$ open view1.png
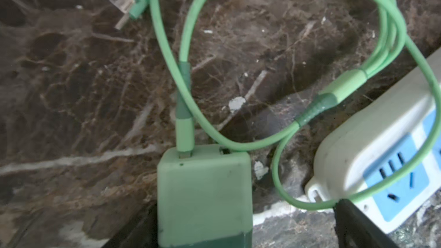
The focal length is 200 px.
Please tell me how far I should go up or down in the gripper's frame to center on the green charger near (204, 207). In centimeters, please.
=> up 1.5 cm
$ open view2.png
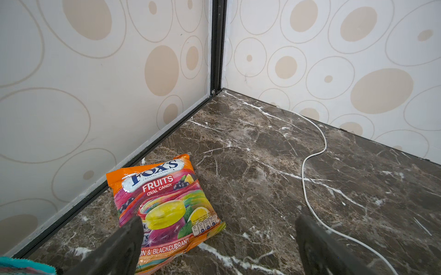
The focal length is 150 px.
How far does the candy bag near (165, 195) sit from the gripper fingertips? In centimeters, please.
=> approx. 15.3 cm
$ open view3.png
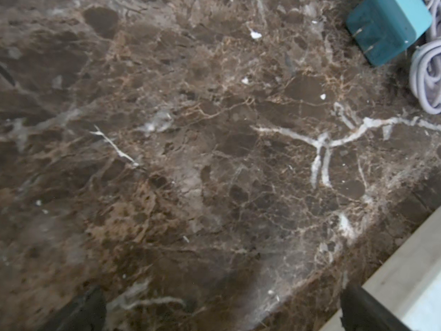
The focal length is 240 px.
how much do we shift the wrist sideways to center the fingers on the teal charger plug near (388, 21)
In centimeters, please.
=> right 10.9 cm
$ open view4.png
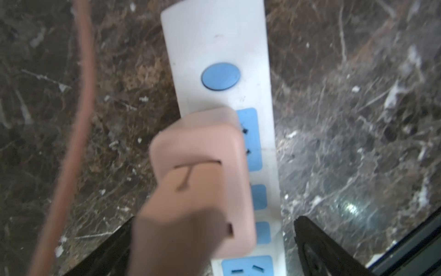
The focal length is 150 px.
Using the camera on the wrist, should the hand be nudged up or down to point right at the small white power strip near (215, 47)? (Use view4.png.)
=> up
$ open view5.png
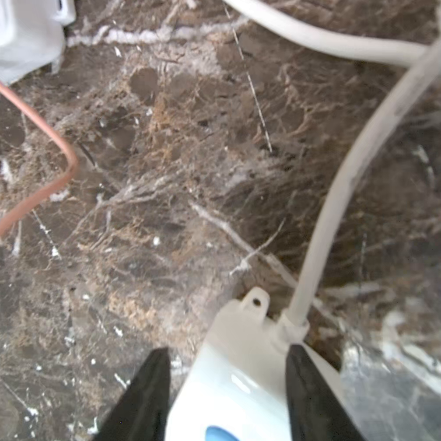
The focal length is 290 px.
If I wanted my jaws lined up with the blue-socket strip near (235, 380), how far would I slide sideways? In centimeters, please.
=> right 0.4 cm
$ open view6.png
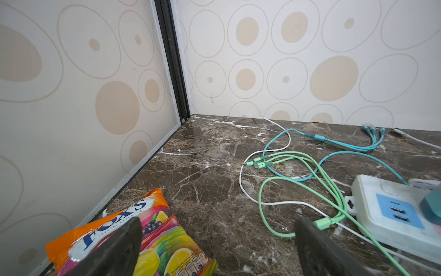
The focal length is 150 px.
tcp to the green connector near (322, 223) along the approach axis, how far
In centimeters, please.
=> approx. 6.3 cm
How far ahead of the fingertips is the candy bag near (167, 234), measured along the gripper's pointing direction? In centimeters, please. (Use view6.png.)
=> approx. 5.3 cm
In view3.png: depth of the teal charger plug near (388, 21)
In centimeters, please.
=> approx. 15.6 cm
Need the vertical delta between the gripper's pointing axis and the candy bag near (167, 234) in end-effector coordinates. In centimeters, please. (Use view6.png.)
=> down 8.5 cm
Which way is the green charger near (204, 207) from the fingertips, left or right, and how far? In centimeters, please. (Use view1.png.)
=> left 1.7 cm
